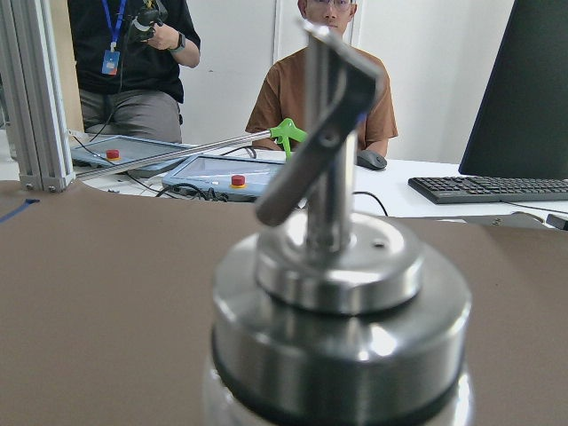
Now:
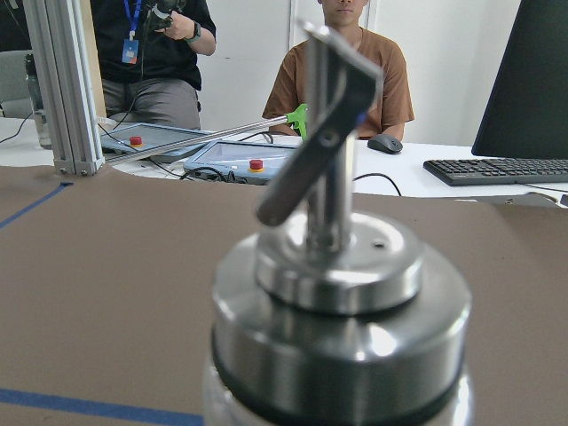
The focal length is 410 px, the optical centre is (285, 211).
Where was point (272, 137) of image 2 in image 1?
[255, 151]
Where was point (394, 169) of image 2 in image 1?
[379, 185]
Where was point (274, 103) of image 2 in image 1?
[258, 117]
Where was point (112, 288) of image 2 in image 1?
[73, 321]
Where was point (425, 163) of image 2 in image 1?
[410, 180]
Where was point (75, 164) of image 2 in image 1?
[43, 180]
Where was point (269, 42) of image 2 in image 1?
[253, 56]
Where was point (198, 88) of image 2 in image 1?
[180, 100]
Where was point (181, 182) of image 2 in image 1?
[158, 199]
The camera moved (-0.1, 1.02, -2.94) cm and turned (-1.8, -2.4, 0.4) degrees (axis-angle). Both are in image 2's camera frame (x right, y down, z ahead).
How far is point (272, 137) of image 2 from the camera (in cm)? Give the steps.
In image 1: (255, 151)
Lens distortion: small
Corrected for the turn = (255, 151) rotated by (1.8, 2.4, -0.4) degrees = (272, 138)
Disparity in y = 138 − 137 = 1 px, too small to triangulate
Depth by eye ≈ 125.0 cm
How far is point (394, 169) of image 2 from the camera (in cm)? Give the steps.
In image 1: (379, 185)
Lens distortion: small
Corrected for the turn = (379, 185) rotated by (1.8, 2.4, -0.4) degrees = (397, 171)
Disparity in x = 397 − 394 = 3 px, too small to triangulate
Depth by eye ≈ 101.6 cm
